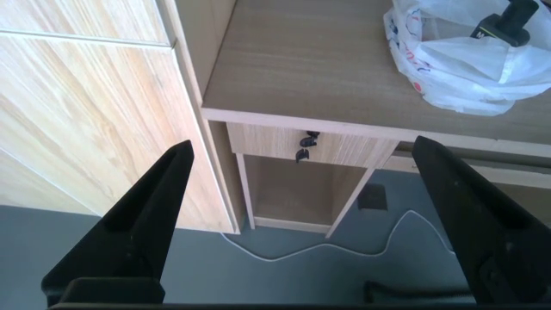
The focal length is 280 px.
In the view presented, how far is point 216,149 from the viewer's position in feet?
1.701

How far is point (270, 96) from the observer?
43.1 centimetres

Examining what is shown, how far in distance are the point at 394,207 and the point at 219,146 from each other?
81.3 cm

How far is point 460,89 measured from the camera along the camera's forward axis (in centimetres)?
39.5

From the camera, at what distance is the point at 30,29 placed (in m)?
0.322

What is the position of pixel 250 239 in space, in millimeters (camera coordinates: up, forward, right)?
(-274, 997, -87)

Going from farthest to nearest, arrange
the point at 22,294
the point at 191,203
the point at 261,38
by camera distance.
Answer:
the point at 22,294 > the point at 191,203 > the point at 261,38

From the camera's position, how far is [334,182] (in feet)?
2.950

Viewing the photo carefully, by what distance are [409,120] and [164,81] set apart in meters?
0.348

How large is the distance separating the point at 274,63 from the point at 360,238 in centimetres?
76.7

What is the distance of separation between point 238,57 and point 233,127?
0.119 metres

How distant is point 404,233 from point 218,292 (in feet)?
2.253

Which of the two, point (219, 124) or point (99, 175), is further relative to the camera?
point (99, 175)

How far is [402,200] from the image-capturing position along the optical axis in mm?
1099

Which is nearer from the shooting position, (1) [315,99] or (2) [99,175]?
(1) [315,99]

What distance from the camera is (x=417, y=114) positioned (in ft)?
1.381

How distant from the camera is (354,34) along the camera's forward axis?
51.5 centimetres

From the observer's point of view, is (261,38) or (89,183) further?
(89,183)

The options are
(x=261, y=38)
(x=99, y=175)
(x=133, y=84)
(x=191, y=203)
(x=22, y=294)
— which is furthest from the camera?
(x=22, y=294)

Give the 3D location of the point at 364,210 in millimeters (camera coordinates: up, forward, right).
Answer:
(-183, 1071, 338)

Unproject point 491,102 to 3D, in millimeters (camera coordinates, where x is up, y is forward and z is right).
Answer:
(87, 406, 313)

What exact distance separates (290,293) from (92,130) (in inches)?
29.32

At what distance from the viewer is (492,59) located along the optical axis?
0.349 metres
